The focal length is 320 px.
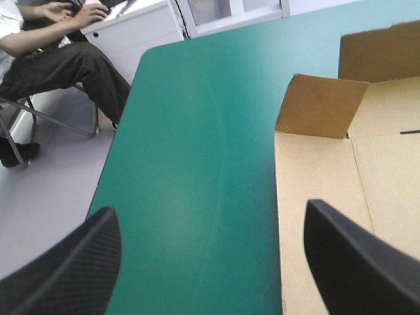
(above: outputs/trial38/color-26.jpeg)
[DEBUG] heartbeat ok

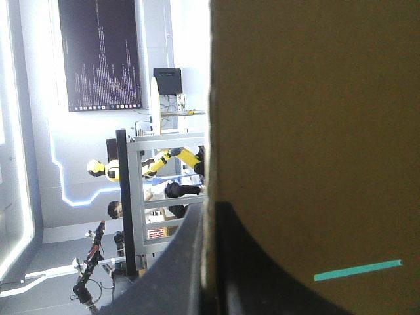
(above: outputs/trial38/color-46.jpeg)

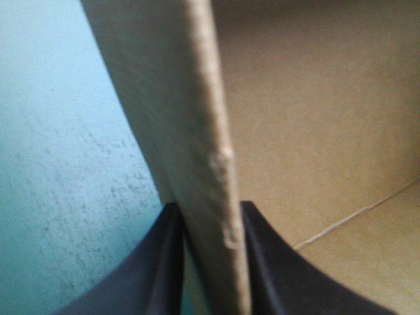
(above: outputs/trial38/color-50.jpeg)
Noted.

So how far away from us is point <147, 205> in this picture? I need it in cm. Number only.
35.3
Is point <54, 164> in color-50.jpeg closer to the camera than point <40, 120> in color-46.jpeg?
yes
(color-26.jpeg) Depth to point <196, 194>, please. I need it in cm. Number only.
42.1
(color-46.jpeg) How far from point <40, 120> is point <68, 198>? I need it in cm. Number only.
131.9
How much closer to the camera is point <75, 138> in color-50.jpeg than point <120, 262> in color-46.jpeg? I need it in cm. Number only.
188.6
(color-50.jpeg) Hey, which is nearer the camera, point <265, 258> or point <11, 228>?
point <265, 258>
